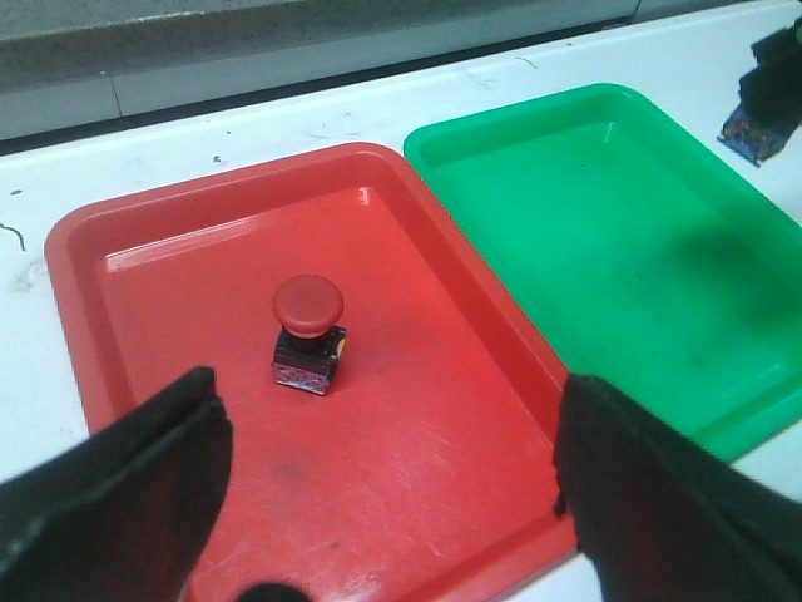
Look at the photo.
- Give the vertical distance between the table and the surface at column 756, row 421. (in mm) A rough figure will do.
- 16 millimeters
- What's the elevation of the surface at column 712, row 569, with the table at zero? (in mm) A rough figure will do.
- 268 millimeters
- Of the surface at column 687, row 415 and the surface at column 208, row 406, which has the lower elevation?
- The surface at column 687, row 415
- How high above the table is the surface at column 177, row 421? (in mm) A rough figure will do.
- 256 millimeters
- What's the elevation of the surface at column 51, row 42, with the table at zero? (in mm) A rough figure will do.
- 89 millimeters
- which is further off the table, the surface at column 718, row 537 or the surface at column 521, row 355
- The surface at column 718, row 537
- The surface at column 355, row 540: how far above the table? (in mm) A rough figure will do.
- 0 millimeters
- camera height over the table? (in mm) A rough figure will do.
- 340 millimeters
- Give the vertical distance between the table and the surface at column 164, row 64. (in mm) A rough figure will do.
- 54 millimeters
